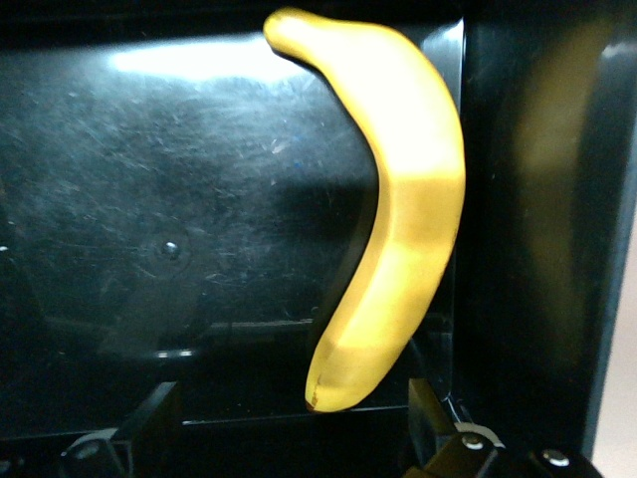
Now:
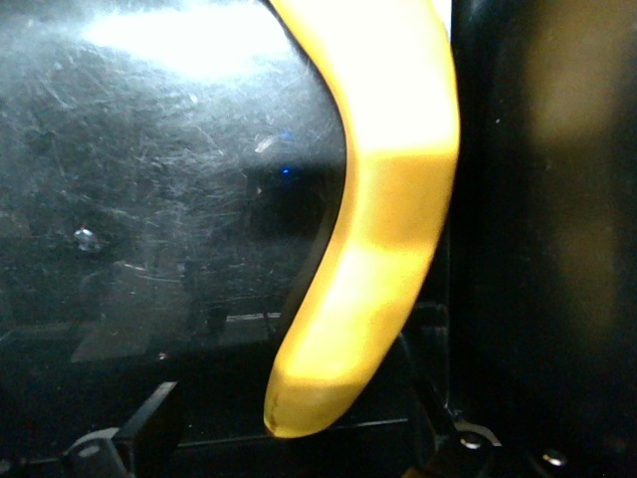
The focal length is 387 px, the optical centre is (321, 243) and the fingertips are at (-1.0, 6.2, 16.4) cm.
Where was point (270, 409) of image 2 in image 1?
[314, 384]
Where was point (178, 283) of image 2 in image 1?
[240, 287]
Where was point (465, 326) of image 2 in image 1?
[466, 329]
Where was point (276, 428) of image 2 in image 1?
[316, 402]
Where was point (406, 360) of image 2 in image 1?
[416, 359]
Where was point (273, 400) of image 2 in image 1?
[317, 377]
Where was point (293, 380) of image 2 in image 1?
[342, 351]
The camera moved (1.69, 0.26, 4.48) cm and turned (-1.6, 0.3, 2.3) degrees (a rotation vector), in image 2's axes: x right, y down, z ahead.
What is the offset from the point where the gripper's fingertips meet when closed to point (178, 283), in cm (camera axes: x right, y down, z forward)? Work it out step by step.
In image 1: (240, 287)
Lens distortion: small
Without the rotation = (240, 287) rotated by (1.6, -0.3, -2.3) degrees = (240, 279)
Disparity in x = 240 − 178 = 62 px
Pixels from centre = 240 − 321 = -81 px
Depth = (focal length × move right − pixels from centre × move ahead) ÷ disparity = (387 × 1.69 − (-81) × 4.48) ÷ 62 = (654.03 − (-362.88)) ÷ 62 = 1016.91 ÷ 62 = 16.4 cm
Right of the camera = (x − centre x) × depth ÷ focal length = (178 − 321) × 16.4 ÷ 387 = -6.1 cm
Down from the camera = (y − centre y) × depth ÷ focal length = (283 − 243) × 16.4 ÷ 387 = 1.7 cm
From the fingertips = (right, down, depth) − fingertips = (-6.1, 1.7, 16.4) − (-1.0, 6.2, 16.4) = (-5.1, -4.5, 0.0) cm
Between the fingers? no
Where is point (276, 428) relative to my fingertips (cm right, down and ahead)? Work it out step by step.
In image 1: (316, 402)
Lens distortion: small
Without the rotation = (316, 402) rotated by (1.6, -0.3, -2.3) degrees = (320, 390)
Disparity in x = 320 − 276 = 44 px
Pixels from centre = 320 − 321 = -1 px
Depth = (focal length × move right − pixels from centre × move ahead) ÷ disparity = (387 × 1.69 − (-1) × 4.48) ÷ 44 = (654.03 − (-4.48)) ÷ 44 = 658.51 ÷ 44 = 15.0 cm
Right of the camera = (x − centre x) × depth ÷ focal length = (276 − 321) × 15.0 ÷ 387 = -1.7 cm
Down from the camera = (y − centre y) × depth ÷ focal length = (428 − 243) × 15.0 ÷ 387 = 7.2 cm
From the fingertips = (right, down, depth) − fingertips = (-1.7, 7.2, 15.0) − (-1.0, 6.2, 16.4) = (-0.7, 1.0, -1.4) cm
Between the fingers? yes
